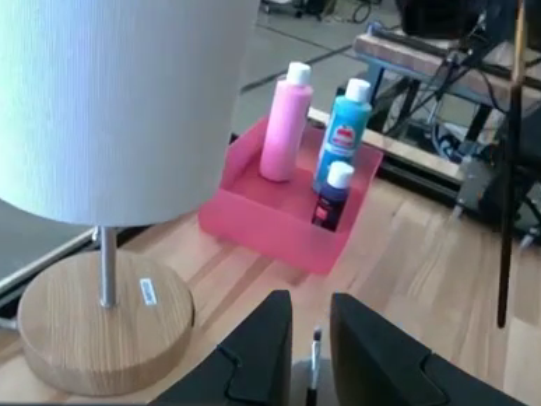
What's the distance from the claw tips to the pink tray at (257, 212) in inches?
15.4 in
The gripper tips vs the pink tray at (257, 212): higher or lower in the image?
lower
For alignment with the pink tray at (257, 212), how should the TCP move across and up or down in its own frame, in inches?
1.0 in to the left, 3.3 in down
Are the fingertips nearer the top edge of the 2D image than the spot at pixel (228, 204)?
no
